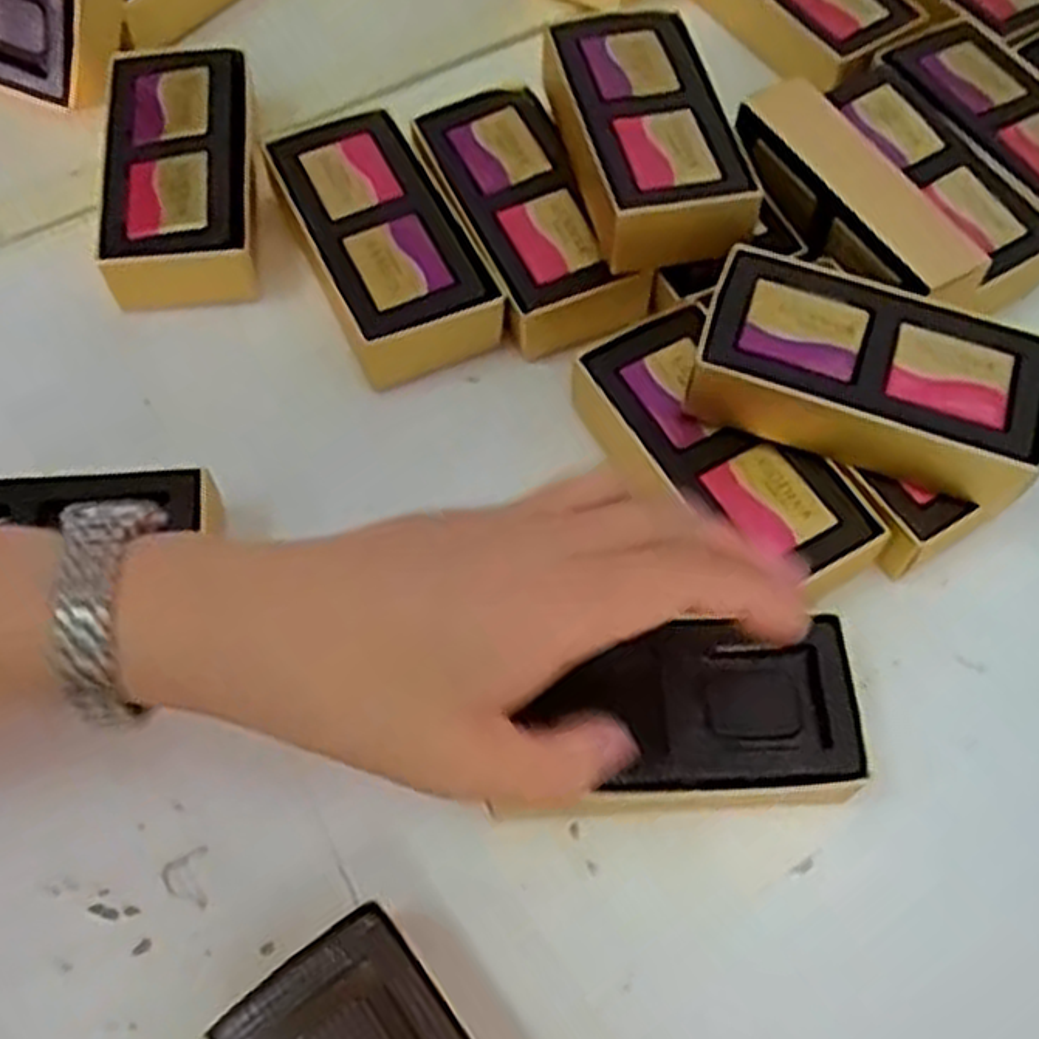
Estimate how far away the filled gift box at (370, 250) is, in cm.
42.9
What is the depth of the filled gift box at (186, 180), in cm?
44.2
